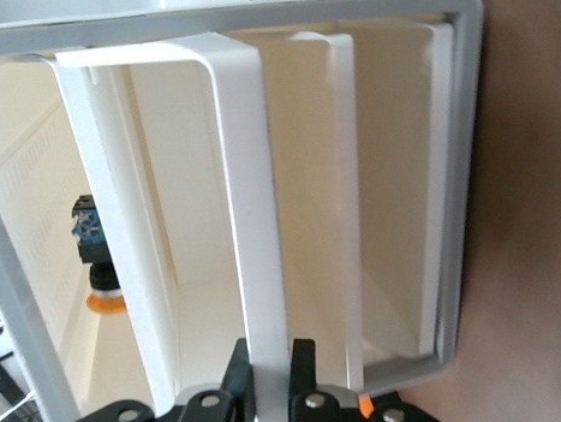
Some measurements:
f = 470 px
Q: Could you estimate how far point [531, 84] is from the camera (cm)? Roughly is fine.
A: Maybe 24 cm.
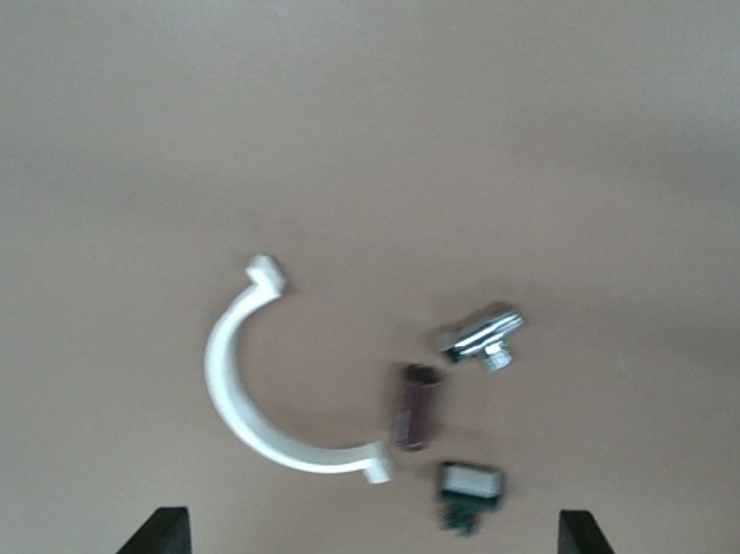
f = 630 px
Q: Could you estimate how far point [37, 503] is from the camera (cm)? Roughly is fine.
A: Maybe 59 cm.
